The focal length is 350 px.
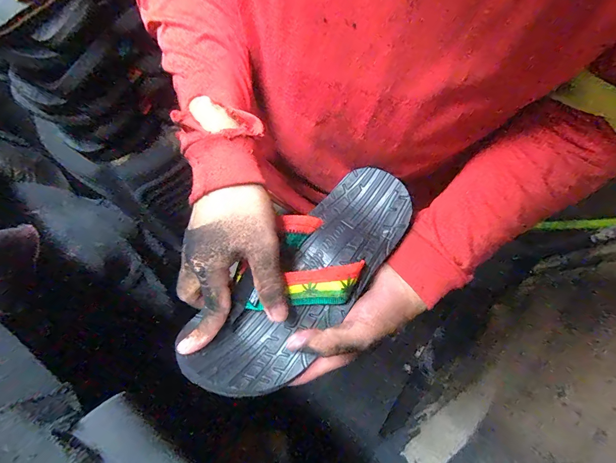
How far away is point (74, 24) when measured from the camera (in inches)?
16.43

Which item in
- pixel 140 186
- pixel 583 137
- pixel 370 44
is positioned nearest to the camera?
pixel 370 44

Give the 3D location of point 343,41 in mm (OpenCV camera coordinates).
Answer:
(24, -126, 230)

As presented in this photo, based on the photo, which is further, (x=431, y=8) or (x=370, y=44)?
(x=370, y=44)

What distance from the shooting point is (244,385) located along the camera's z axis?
27.9cm

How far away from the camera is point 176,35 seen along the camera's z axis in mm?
278

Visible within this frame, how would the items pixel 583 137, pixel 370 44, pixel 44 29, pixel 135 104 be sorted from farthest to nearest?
pixel 135 104 → pixel 44 29 → pixel 583 137 → pixel 370 44

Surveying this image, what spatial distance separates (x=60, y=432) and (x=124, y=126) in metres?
0.51

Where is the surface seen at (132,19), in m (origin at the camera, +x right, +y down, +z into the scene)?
(-0.241, -0.290, 0.476)

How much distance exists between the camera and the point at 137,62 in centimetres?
52.8

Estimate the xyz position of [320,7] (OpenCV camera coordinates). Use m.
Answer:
(0.008, -0.139, 0.215)

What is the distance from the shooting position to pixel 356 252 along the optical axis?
30.6 centimetres

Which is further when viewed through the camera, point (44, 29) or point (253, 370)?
point (44, 29)

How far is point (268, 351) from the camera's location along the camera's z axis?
29.5cm

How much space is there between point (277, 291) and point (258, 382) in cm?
7.8

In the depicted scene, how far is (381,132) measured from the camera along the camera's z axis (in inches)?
11.34

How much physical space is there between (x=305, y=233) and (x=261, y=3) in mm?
176

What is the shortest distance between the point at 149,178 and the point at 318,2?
0.60 m

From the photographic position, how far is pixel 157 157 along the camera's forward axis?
69.2cm

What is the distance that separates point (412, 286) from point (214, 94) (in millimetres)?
227

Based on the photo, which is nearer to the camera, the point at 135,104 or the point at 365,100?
the point at 365,100

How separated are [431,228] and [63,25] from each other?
47.7 centimetres

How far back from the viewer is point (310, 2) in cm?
21.5
